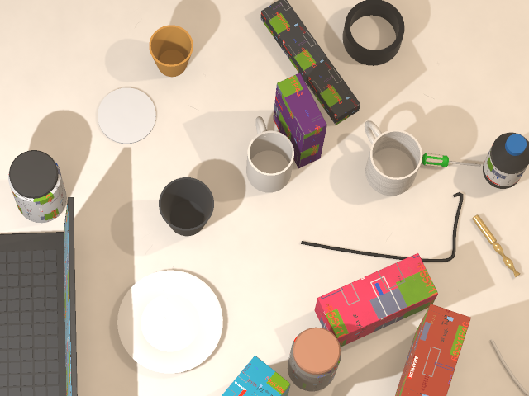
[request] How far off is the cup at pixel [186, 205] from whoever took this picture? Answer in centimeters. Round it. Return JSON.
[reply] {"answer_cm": 288}
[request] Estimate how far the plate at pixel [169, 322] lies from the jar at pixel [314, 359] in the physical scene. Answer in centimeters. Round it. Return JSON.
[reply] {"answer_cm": 27}
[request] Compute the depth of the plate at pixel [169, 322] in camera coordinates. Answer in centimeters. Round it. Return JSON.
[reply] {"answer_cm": 283}
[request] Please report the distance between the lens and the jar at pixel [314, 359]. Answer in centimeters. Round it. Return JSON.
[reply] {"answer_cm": 268}
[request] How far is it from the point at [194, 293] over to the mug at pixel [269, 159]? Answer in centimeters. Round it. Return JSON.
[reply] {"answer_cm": 24}
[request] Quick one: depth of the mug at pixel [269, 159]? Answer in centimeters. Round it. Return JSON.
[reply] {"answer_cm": 290}
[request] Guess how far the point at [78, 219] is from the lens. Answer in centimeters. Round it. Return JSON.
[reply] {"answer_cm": 287}
